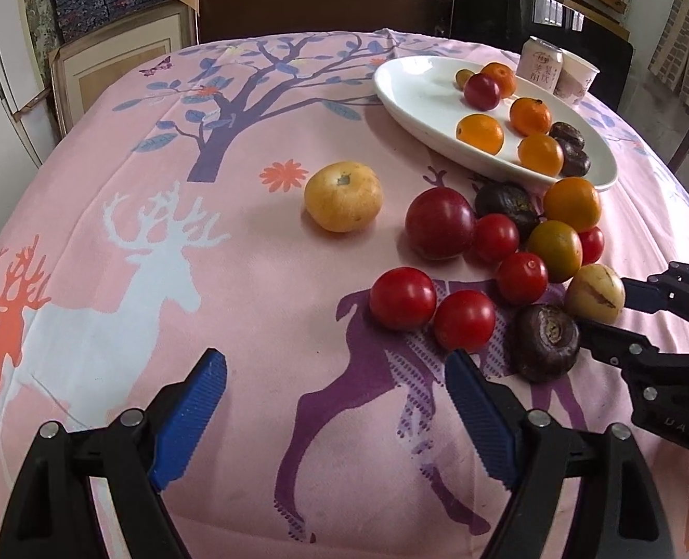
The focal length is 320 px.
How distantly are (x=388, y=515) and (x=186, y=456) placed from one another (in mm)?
83

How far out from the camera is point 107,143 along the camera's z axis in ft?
0.769

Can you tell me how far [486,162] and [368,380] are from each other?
0.151 m

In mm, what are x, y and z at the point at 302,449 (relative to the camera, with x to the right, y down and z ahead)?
(-17, 71, 119)

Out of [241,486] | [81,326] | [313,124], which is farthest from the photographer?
[313,124]

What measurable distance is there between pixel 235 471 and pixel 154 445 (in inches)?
2.38

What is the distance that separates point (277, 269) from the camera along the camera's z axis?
0.167 metres

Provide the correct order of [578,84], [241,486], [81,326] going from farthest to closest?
[578,84]
[81,326]
[241,486]

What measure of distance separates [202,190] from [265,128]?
0.087 metres

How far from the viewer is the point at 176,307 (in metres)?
0.149

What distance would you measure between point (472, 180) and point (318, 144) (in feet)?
0.394

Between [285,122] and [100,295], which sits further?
[285,122]

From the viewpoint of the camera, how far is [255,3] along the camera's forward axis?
2.375 feet

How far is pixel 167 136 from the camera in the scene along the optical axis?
23.9cm

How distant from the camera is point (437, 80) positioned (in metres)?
0.306

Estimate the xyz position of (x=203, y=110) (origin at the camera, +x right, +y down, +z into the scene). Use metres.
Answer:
(-0.141, -0.170, 0.267)

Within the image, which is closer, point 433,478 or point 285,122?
point 433,478

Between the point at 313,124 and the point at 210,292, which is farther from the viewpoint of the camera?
the point at 313,124

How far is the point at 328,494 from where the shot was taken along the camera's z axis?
0.355 ft

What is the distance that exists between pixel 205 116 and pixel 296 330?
0.239 meters

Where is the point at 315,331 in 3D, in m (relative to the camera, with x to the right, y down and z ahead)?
(-0.014, 0.025, 0.150)

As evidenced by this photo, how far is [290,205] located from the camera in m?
0.193

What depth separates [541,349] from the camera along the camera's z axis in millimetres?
130
